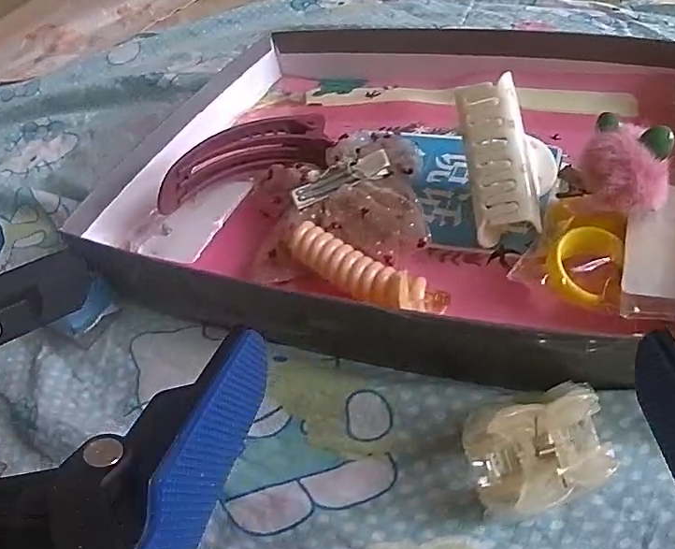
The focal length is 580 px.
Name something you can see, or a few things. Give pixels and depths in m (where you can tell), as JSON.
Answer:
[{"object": "shallow dark box", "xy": [419, 327], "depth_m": 0.185}, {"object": "pink pompom", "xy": [620, 168], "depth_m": 0.194}, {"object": "yellow ring", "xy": [587, 262]}, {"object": "orange spiral hair tie", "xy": [353, 271]}]

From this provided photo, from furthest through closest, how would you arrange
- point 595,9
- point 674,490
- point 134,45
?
1. point 134,45
2. point 595,9
3. point 674,490

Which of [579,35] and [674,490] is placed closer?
[674,490]

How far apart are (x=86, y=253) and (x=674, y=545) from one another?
27.0cm

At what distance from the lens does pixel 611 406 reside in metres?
0.17

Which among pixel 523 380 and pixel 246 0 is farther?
pixel 246 0

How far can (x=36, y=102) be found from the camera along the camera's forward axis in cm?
49.5

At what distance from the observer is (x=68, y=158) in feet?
1.38

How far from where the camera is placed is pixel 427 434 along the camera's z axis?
0.19 m

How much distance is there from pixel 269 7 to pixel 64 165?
0.843ft

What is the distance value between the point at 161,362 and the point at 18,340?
98 mm

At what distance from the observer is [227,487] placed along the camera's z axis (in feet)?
0.64

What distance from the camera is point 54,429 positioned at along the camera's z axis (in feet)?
0.73

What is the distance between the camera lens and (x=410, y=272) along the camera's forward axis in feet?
0.81

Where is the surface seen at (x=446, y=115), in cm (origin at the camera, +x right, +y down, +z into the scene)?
(6.4, -9.5, 33.0)

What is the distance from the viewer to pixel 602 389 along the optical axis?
17.4cm

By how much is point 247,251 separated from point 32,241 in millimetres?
167

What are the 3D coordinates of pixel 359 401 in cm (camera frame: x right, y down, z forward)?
(0.7, 4.6, 20.3)
